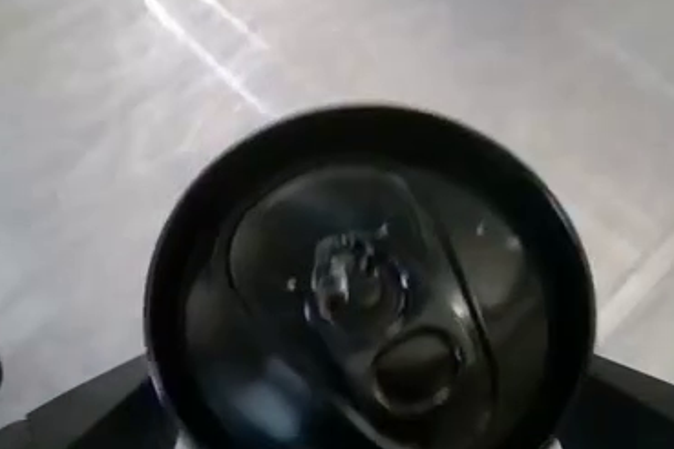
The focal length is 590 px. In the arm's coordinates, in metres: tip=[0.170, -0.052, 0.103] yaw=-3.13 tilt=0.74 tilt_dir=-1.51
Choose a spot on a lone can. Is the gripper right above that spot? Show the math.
Lone can: pixel (371, 313)
Spot straight below the gripper: (374, 374)
Offset right in the picture ≈ -0.001 m
Offset up in the picture ≈ 0.004 m
Picture right, in the arm's axes = (cos(yaw), sin(yaw)) = (cos(-3.13), sin(-3.13)) = (-1.000, -0.012)
Picture up, in the arm's axes = (-sin(yaw), cos(yaw)) = (0.012, -1.000)
Move = offset right × picture right + offset up × picture up = -0.001 × (-1.000, -0.012) + 0.004 × (0.012, -1.000) = (0.001, -0.004) m
Goal = tip + move = (0.170, -0.052) + (0.001, -0.004) = (0.171, -0.056) m
Length of the move = √(0.001² + (-0.004)²) = 0.004 m
Lined up (within 0.02 m)? 0.004 < 0.02, so yes
